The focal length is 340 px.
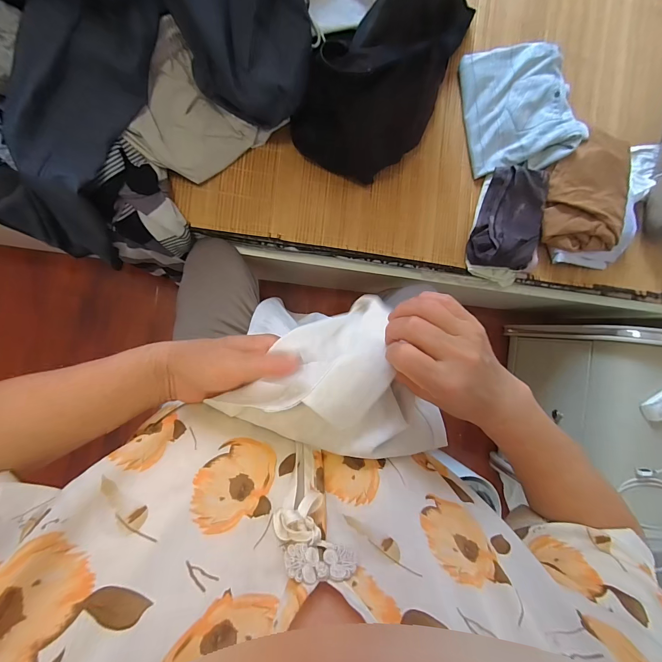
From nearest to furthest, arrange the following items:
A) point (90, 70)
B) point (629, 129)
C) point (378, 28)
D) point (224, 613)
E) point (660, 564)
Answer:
point (224, 613) < point (90, 70) < point (378, 28) < point (629, 129) < point (660, 564)

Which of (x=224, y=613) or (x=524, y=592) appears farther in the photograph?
(x=524, y=592)

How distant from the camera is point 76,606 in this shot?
6.57 inches

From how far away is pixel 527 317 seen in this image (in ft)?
3.697

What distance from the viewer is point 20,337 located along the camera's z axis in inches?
35.50

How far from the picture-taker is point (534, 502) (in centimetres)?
33.6

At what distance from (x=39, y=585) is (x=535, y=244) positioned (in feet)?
2.766

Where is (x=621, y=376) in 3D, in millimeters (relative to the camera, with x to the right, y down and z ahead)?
(670, 105, 768)

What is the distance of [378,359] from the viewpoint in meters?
0.283

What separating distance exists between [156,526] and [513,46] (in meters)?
0.989

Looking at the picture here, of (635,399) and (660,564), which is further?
(660,564)

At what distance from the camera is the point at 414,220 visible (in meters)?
0.688

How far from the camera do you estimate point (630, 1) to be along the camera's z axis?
76.9cm

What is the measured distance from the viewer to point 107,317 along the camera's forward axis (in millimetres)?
943

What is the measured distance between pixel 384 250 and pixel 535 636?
0.588m

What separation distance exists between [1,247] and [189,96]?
0.802m

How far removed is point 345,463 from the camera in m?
0.294

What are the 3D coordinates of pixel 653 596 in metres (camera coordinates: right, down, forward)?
(0.255, 0.210, 0.265)

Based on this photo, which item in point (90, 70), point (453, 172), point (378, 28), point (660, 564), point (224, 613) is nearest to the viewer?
point (224, 613)

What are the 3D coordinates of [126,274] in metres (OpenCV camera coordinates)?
(-0.587, -0.164, 0.968)

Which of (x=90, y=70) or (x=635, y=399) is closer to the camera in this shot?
(x=90, y=70)

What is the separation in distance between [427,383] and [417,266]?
506 mm

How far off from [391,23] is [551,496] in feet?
2.286
